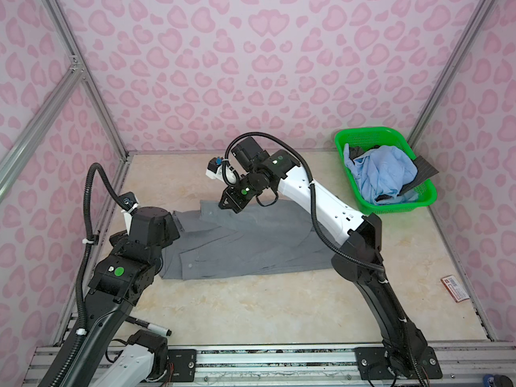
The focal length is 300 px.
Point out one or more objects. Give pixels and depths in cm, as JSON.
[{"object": "green plastic basket", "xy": [363, 135], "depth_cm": 118.4}, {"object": "black shirt in basket", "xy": [425, 171], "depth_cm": 100.9}]
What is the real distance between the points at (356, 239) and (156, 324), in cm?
59.4
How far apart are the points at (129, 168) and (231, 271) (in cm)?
61.3
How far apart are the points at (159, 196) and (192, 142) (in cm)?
27.0
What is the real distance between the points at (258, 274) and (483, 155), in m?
0.756
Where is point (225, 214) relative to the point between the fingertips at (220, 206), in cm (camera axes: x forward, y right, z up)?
2.1, 1.3, -2.4
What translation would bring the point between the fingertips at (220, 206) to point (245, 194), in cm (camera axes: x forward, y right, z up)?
-9.4, 7.3, 4.0
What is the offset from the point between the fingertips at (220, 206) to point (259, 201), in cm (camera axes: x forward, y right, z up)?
-7.5, 10.8, 2.0
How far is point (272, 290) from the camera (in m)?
0.871
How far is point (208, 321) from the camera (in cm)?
82.3
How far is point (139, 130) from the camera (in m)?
1.181
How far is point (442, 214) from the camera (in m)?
1.071
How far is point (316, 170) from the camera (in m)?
1.176
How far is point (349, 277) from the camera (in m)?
0.609
